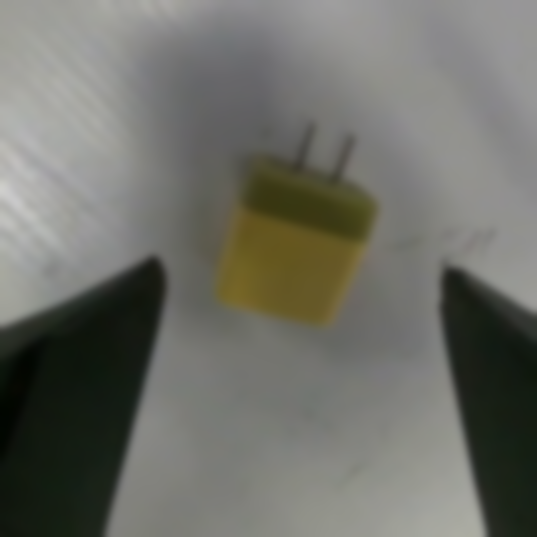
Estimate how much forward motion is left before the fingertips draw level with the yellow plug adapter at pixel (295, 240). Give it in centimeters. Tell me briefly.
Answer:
1.2 centimetres along the approach axis.
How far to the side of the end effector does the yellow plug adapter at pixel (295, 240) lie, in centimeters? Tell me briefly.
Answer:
Around 0.2 centimetres to the left.
